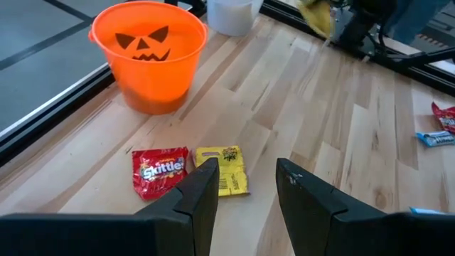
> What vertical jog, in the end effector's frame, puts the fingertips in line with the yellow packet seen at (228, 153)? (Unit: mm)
down by 93 mm
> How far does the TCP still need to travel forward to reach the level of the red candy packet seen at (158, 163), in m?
0.178 m
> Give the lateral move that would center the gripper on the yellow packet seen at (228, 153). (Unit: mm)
left by 12 mm
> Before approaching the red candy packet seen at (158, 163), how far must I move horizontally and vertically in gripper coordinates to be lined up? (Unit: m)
left by 0.105 m / down by 0.093 m
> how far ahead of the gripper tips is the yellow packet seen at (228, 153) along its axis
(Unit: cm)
20.9 cm
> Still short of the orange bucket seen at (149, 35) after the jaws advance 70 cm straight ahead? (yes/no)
no
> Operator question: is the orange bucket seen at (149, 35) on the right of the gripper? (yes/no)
no
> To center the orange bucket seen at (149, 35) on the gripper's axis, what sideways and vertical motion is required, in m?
left by 0.143 m / up by 0.074 m
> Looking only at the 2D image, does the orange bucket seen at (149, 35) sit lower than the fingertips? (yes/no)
no
